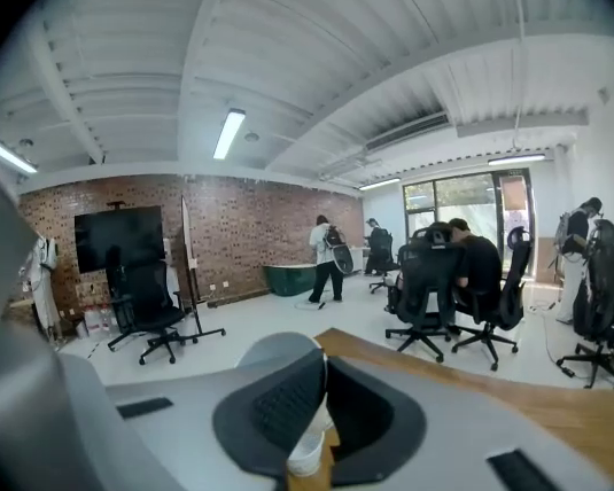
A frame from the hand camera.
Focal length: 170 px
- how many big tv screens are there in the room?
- just one
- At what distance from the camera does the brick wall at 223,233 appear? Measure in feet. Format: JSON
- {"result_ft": 10.5}
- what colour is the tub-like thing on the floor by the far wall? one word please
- green
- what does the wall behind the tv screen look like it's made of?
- reddish-brown brick
